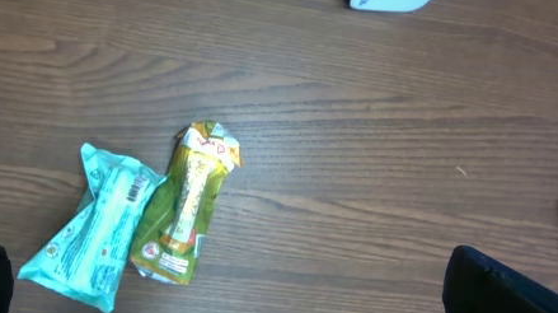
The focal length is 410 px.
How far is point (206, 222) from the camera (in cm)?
36.5
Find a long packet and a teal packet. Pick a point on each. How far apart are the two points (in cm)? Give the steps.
Long packet: at (173, 228), depth ≈ 35.1 cm
Teal packet: at (76, 266), depth ≈ 33.5 cm
Difference across the image ≈ 8.2 cm
Depth difference = 35.1 - 33.5 = 1.6 cm
Distance = sqrt(difference across the image^2 + depth difference^2) = sqrt(8.2^2 + 1.6^2) = 8.4 cm
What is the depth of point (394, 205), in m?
0.427
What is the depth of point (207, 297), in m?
0.380
